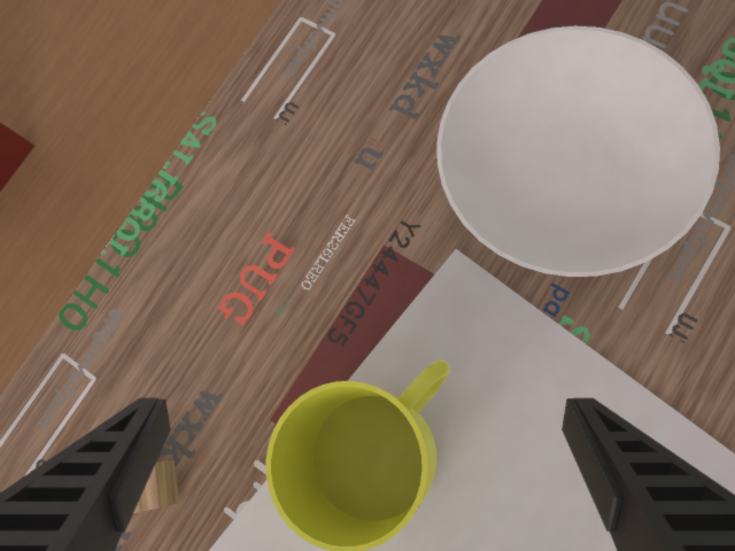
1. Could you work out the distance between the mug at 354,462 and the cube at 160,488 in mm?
137mm
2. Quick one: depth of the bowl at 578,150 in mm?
Estimated at 470mm.
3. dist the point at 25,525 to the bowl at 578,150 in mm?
Looks like 441mm.
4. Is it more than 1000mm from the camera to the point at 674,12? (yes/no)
No
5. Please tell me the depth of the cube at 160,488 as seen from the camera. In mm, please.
Estimated at 435mm.
